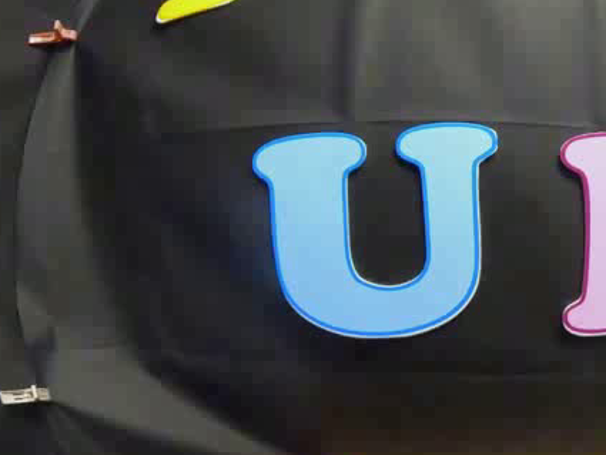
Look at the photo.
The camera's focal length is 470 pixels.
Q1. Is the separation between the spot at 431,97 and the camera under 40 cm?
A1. No.

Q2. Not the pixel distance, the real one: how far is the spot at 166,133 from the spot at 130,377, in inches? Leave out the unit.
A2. 15.3

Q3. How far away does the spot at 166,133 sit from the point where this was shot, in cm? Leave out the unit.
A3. 65.0

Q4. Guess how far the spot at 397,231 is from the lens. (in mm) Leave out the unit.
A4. 515

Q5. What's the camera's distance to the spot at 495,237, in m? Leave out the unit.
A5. 0.474

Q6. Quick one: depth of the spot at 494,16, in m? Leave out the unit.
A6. 0.491

